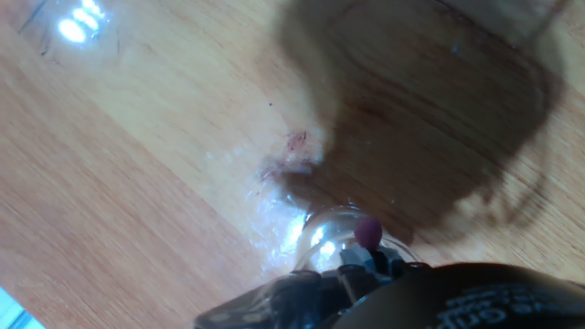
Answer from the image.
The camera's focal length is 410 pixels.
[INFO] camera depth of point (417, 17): 30.7 cm
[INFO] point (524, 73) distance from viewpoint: 30.6 cm
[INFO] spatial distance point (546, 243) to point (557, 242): 0.8 cm
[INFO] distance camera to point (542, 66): 30.5 cm
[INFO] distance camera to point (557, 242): 31.1 cm
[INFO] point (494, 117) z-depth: 30.8 cm
